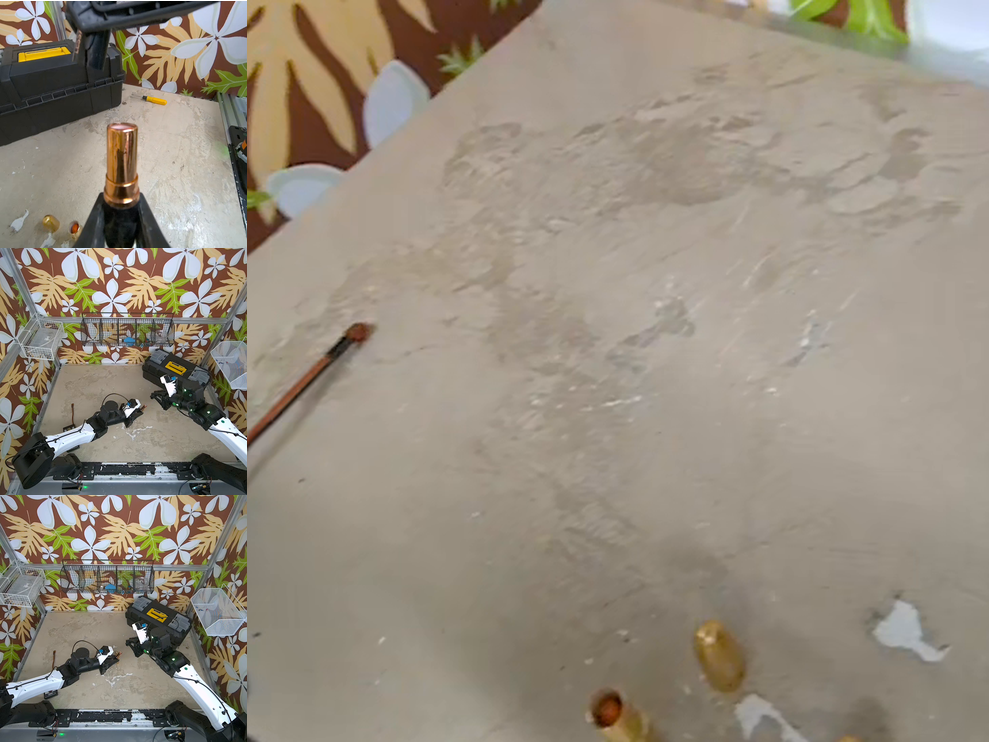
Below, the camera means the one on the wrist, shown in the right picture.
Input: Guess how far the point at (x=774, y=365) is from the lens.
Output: The depth is 49.9 cm.
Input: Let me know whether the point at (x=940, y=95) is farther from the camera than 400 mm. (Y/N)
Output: Y.
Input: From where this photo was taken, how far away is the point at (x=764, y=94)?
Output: 64.9 cm, roughly.
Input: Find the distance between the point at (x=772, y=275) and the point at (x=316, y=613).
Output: They're about 31.1 cm apart.
